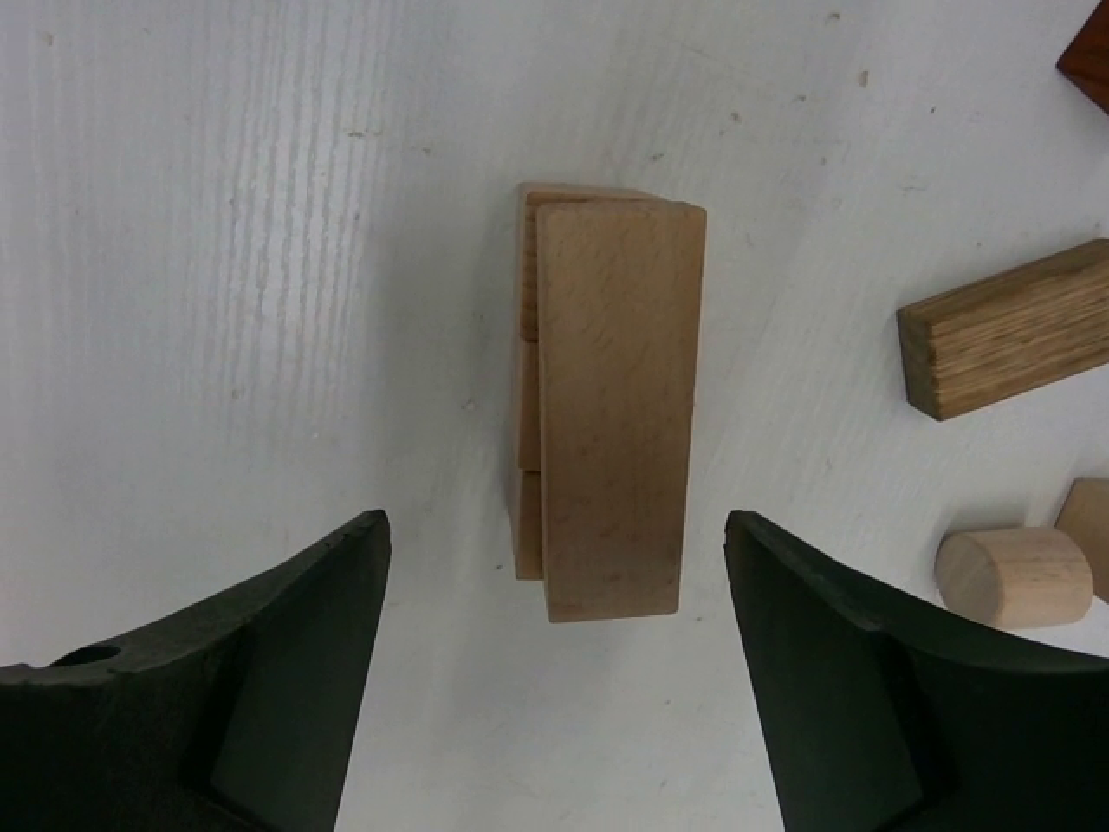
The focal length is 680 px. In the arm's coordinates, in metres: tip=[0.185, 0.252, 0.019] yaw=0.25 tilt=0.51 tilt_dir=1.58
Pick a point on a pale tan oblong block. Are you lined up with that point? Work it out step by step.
Pale tan oblong block: at (1083, 519)
Going straight down, the gripper lands at: (561, 508)
Gap right in the picture ≈ 0.165 m
Gap up in the picture ≈ -0.031 m
Picture right, in the arm's axes = (cos(yaw), sin(yaw)) = (cos(0.25), sin(0.25)) = (0.969, 0.247)
Picture up, in the arm's axes = (-sin(yaw), cos(yaw)) = (-0.247, 0.969)
Move = gap right · picture right + gap up · picture up = 0.165 · (0.969, 0.247) + (-0.031) · (-0.247, 0.969) = (0.168, 0.011) m
Goal = tip + move = (0.185, 0.252) + (0.168, 0.011) = (0.353, 0.263) m
Length of the move = √(0.168² + 0.011²) = 0.168 m
Lined up (within 0.02 m)? 0.168 ≥ 0.02, so no
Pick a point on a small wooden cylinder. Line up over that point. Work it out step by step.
Small wooden cylinder: at (1011, 579)
Going straight down, the gripper lands at: (561, 508)
Gap right in the picture ≈ 0.129 m
Gap up in the picture ≈ -0.038 m
Picture right, in the arm's axes = (cos(yaw), sin(yaw)) = (cos(0.25), sin(0.25)) = (0.969, 0.247)
Picture up, in the arm's axes = (-sin(yaw), cos(yaw)) = (-0.247, 0.969)
Move = gap right · picture right + gap up · picture up = 0.129 · (0.969, 0.247) + (-0.038) · (-0.247, 0.969) = (0.134, -0.005) m
Goal = tip + move = (0.185, 0.252) + (0.134, -0.005) = (0.319, 0.247) m
Length of the move = √(0.134² + (-0.005)²) = 0.134 m
Lined up before the move (within 0.02 m)? 0.134 ≥ 0.02, so no
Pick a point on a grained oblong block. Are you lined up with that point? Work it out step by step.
Grained oblong block: at (621, 264)
Going straight down, the gripper lands at: (561, 508)
Gap right in the picture ≈ 0.009 m
Gap up in the picture ≈ 0.053 m
Picture right, in the arm's axes = (cos(yaw), sin(yaw)) = (cos(0.25), sin(0.25)) = (0.969, 0.247)
Picture up, in the arm's axes = (-sin(yaw), cos(yaw)) = (-0.247, 0.969)
Move = gap right · picture right + gap up · picture up = 0.009 · (0.969, 0.247) + 0.053 · (-0.247, 0.969) = (-0.004, 0.054) m
Goal = tip + move = (0.185, 0.252) + (-0.004, 0.054) = (0.181, 0.306) m
Length of the move = √((-0.004)² + 0.054²) = 0.054 m
Lined up (within 0.02 m)? 0.054 ≥ 0.02, so no
